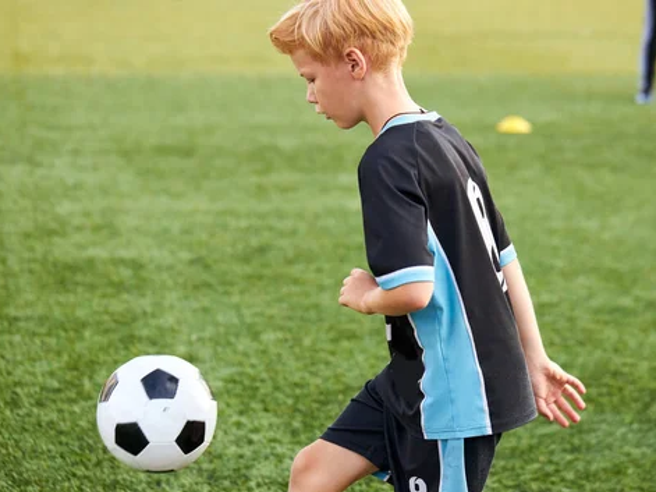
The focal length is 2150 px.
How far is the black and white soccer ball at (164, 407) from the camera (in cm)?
522.7
